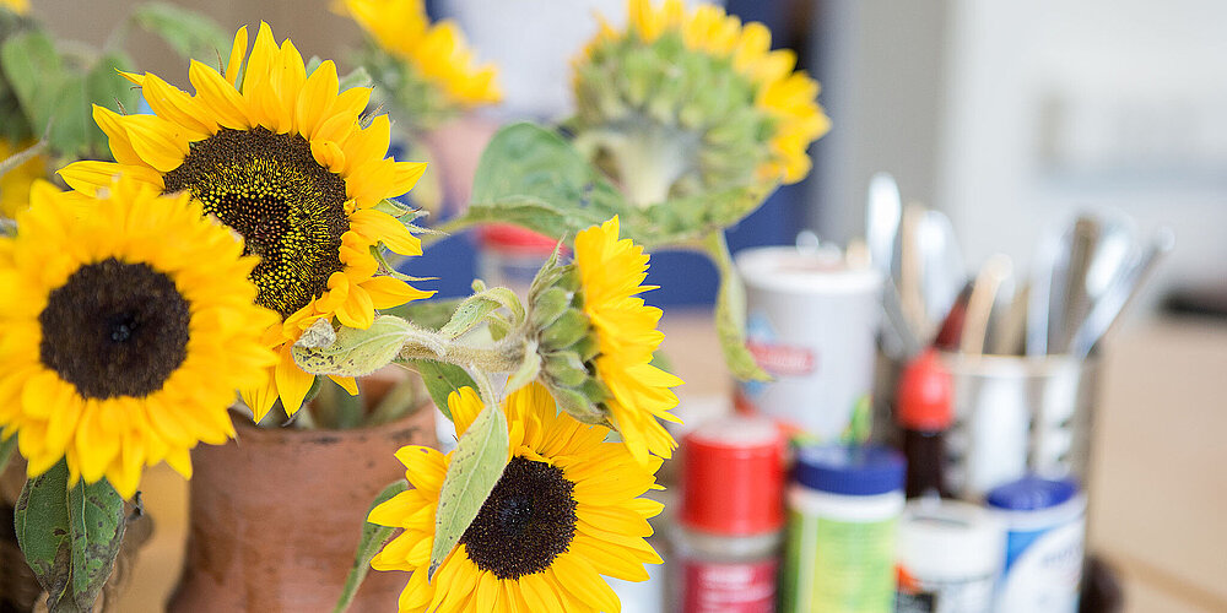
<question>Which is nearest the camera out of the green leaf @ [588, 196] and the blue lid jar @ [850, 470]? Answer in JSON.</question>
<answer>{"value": "green leaf"}</answer>
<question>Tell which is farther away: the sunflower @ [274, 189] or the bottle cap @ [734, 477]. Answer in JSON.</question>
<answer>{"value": "bottle cap"}</answer>
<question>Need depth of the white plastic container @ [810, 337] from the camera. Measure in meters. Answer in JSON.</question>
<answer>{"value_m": 0.722}</answer>
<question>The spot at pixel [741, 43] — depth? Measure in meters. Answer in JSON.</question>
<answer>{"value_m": 0.634}</answer>
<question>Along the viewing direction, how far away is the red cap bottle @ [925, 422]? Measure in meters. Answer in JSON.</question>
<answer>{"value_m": 0.696}</answer>
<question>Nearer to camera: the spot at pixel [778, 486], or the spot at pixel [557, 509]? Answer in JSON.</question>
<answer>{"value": "spot at pixel [557, 509]"}</answer>
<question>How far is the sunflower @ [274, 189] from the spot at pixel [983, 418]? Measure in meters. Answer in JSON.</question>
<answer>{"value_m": 0.426}</answer>
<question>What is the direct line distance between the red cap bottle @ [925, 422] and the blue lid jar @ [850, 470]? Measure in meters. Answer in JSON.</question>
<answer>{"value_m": 0.077}</answer>
